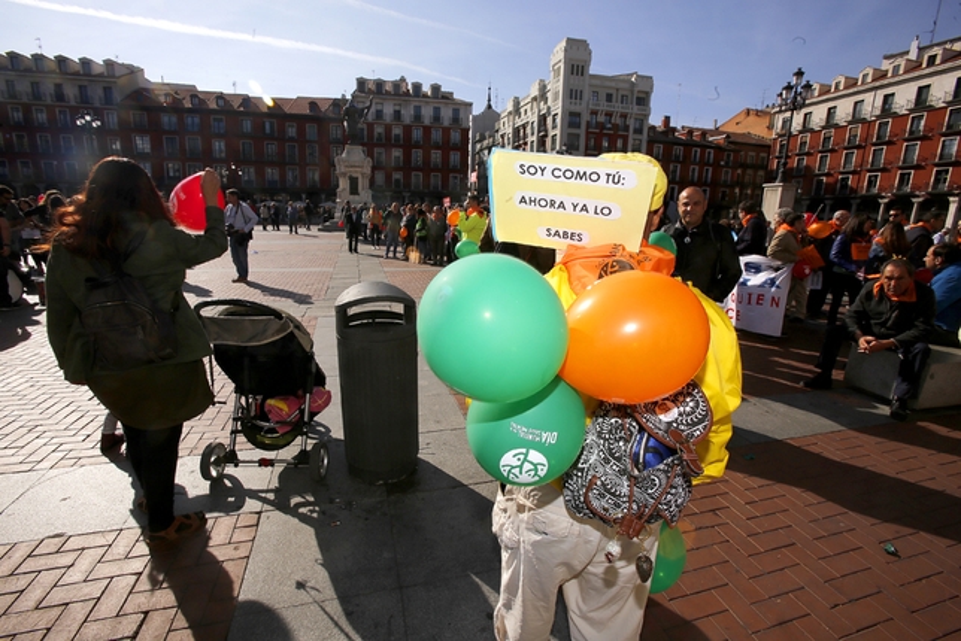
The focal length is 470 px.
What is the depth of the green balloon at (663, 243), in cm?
275.6
